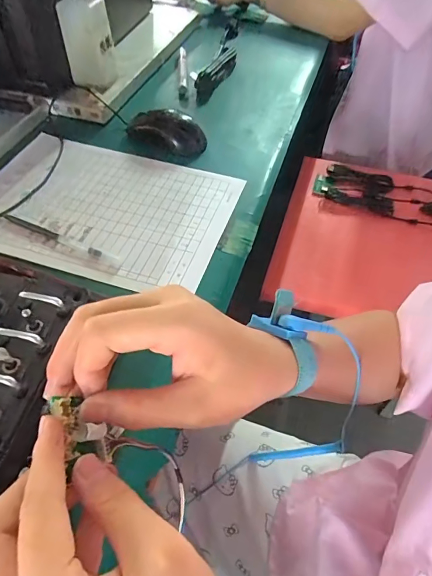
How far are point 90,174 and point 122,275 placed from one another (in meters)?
0.170

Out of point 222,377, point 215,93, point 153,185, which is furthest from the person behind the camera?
point 215,93

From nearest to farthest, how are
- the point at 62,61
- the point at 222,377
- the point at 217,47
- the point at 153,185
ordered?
1. the point at 222,377
2. the point at 153,185
3. the point at 62,61
4. the point at 217,47

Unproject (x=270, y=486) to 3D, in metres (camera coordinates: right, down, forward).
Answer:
(0.062, 0.228, 0.455)

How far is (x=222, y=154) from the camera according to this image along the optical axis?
0.547m

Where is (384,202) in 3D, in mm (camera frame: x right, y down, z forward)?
(349, -177, 833)

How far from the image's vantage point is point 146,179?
0.509m

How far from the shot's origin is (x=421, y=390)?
11.65 inches

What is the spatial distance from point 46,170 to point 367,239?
0.574 metres

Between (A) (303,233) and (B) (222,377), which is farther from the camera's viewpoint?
(A) (303,233)

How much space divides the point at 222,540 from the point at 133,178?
1.450 ft

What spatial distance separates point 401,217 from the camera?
81.1 centimetres

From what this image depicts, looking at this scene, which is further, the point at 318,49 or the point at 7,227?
the point at 318,49

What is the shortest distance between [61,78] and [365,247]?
577 mm

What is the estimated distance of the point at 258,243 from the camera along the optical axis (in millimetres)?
760

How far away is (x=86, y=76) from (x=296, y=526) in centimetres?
63.1

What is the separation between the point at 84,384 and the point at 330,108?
1.063m

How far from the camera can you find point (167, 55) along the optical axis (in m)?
0.709

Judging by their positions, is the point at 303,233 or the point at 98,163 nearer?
the point at 98,163

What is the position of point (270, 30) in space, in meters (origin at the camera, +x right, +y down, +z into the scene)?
(0.106, -0.500, 0.801)

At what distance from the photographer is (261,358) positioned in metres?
0.218

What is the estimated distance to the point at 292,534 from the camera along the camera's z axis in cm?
41.8

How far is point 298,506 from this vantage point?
43.0 centimetres
